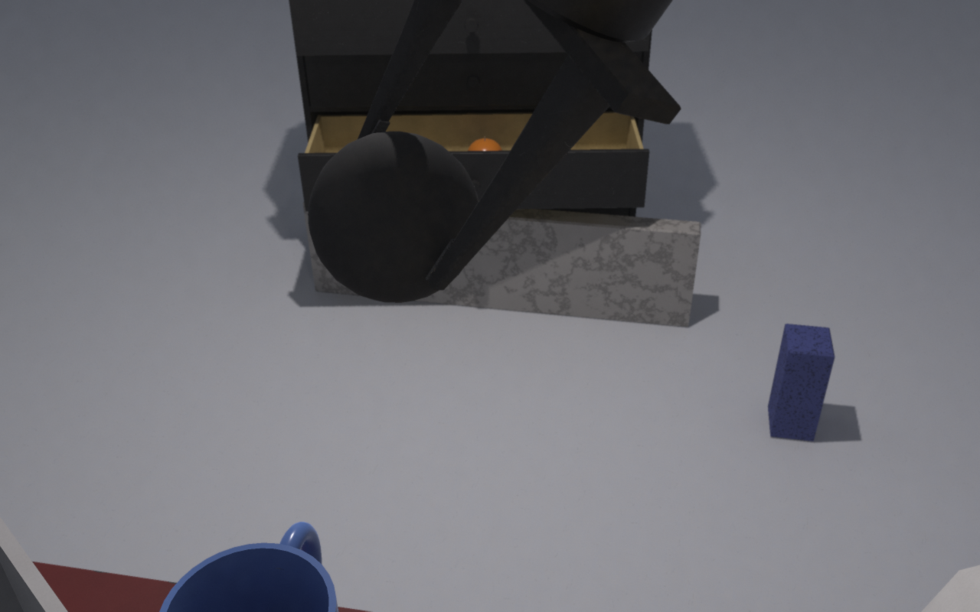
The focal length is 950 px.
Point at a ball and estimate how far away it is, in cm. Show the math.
Pixel: (388, 213)
Opposite edges: (352, 291), (421, 136)
Apparent span = √((421 - 352)² + (291 - 136)²) = 170 px
True span ≈ 5.4 cm
Distance from the camera = focal length × true span / apparent span = 950 × 5.4 / 170 = 30.2 cm
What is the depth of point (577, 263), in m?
2.104
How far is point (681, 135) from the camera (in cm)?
297.2
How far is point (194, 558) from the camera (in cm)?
163.0
